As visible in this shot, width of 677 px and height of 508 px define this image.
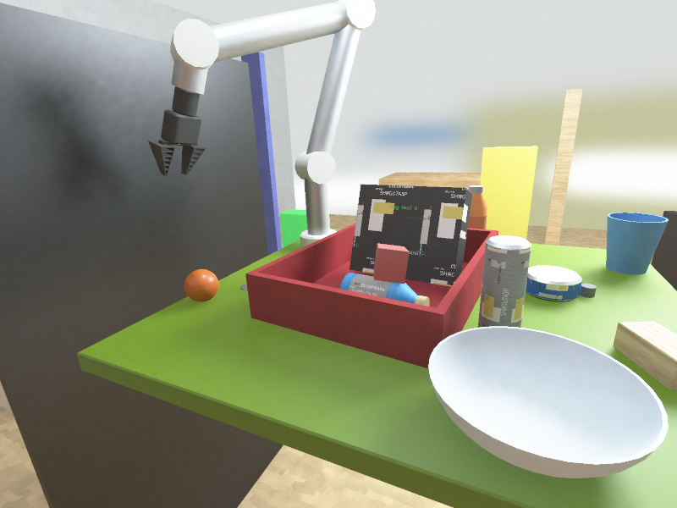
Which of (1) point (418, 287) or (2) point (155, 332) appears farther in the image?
(1) point (418, 287)

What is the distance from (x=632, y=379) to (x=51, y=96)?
909 millimetres

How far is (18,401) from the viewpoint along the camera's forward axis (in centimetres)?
63.3

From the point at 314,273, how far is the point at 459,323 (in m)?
0.298

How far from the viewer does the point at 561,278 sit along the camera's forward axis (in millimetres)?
589

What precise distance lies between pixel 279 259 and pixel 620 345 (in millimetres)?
485

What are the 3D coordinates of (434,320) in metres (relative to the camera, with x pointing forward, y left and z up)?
(0.412, -0.109, -0.075)

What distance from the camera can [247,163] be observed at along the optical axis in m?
1.118

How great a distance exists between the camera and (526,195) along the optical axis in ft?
6.313

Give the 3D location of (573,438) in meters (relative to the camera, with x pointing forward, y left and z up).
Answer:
(0.324, -0.209, -0.164)

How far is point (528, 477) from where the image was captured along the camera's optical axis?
0.294m

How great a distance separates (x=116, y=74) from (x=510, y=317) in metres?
0.843

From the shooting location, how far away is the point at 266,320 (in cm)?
55.9

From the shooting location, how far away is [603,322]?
52.1 cm

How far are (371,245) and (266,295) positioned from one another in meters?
0.232

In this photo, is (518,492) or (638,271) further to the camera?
(638,271)

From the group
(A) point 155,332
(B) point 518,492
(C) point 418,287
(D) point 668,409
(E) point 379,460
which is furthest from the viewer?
(C) point 418,287

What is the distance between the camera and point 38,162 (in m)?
0.626

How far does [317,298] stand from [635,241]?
0.592m

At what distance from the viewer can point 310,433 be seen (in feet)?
1.143

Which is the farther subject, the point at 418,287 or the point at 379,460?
the point at 418,287

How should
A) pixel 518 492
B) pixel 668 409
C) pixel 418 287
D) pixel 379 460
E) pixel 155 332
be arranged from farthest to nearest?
pixel 418 287 > pixel 155 332 > pixel 668 409 > pixel 379 460 > pixel 518 492

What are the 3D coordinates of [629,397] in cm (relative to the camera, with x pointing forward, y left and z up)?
(32.3, -25.8, -12.7)
